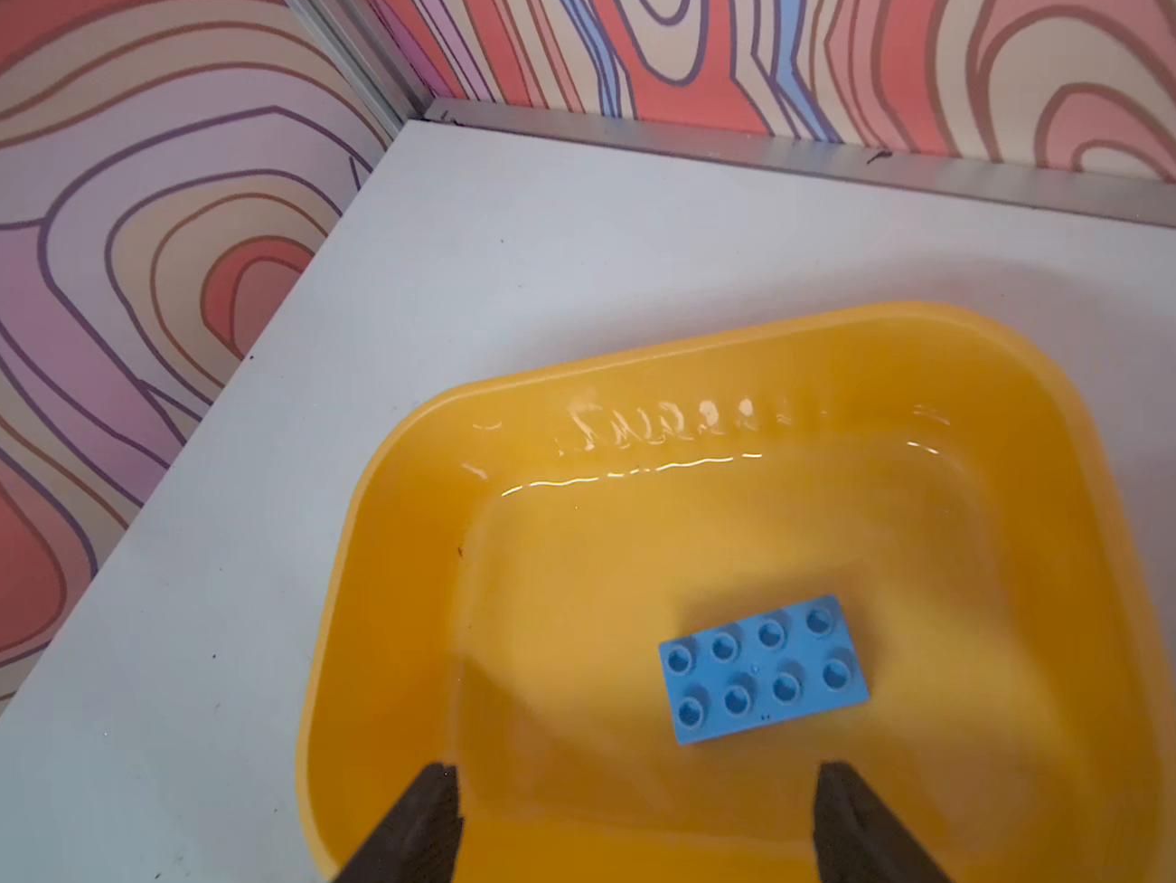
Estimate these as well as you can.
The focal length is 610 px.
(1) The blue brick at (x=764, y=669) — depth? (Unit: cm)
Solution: 20.0 cm
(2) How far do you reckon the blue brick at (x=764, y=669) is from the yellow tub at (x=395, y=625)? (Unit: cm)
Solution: 14.4 cm
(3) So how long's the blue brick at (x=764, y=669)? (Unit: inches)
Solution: 2.5 in
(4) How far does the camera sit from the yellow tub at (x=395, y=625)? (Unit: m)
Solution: 0.243 m
